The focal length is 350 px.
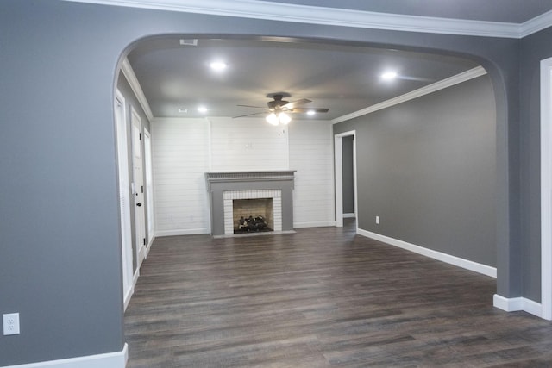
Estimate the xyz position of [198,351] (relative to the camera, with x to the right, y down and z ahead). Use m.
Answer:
(-0.56, 1.22, 2.52)

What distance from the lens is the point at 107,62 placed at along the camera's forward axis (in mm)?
2215

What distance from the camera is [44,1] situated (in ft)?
7.00

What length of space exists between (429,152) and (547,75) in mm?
2251

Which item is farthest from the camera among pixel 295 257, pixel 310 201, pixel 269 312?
pixel 310 201

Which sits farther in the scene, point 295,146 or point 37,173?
point 295,146

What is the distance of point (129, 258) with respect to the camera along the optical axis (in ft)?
12.2

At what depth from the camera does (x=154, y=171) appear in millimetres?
7145

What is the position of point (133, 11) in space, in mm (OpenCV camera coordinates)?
(-930, -1124, 2254)

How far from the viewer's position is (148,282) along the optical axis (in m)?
4.17

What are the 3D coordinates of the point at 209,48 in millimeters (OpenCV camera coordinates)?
(-632, -1281, 3271)

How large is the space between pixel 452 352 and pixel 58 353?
263cm

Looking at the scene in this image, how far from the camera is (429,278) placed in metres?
4.07

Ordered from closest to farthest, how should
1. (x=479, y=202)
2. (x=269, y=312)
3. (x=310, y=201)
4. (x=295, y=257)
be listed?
1. (x=269, y=312)
2. (x=479, y=202)
3. (x=295, y=257)
4. (x=310, y=201)

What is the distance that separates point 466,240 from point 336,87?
2.65m

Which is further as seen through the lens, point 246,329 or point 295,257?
point 295,257

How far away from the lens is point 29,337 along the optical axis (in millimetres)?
2158

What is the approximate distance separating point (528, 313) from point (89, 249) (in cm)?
360

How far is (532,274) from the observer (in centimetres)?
303

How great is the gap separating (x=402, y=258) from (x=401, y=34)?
3.35m

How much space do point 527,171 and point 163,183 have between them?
6167 millimetres

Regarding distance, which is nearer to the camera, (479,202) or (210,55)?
(210,55)

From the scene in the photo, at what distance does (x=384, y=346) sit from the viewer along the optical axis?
253cm
